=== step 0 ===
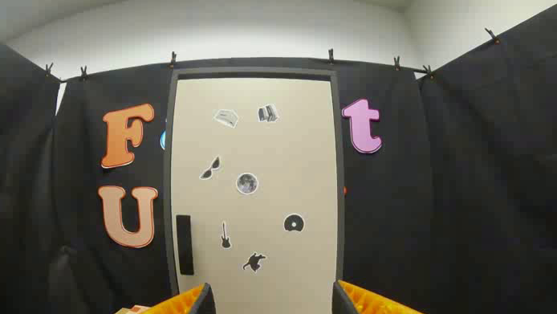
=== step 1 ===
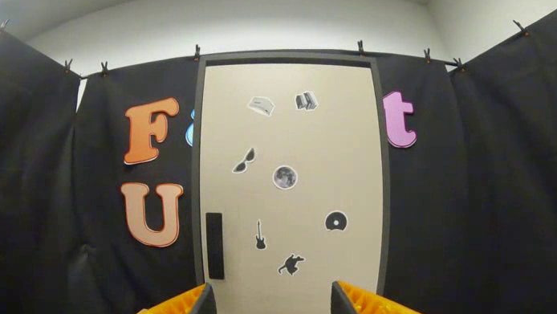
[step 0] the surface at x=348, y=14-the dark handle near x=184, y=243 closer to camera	The dark handle near x=184, y=243
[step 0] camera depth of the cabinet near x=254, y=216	0.508 m
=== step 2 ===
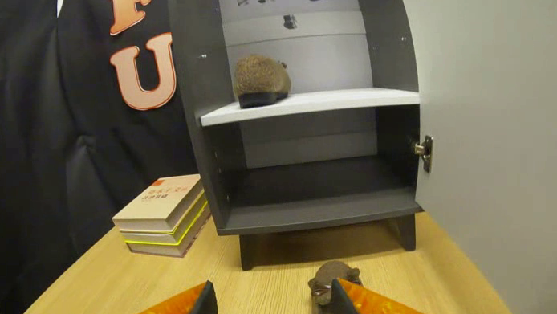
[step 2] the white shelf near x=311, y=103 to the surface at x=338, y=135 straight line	0.296 m
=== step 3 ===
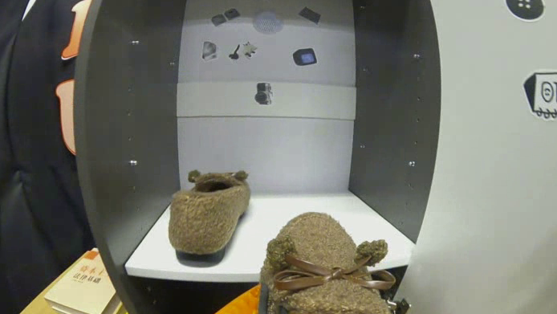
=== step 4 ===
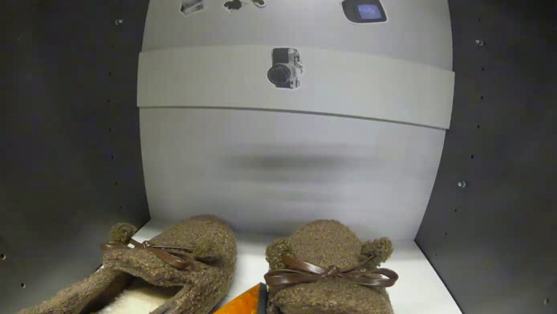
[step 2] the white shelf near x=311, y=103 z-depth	0.337 m
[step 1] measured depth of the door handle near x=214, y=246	0.435 m
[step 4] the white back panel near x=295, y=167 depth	0.260 m
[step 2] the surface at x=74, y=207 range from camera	0.751 m
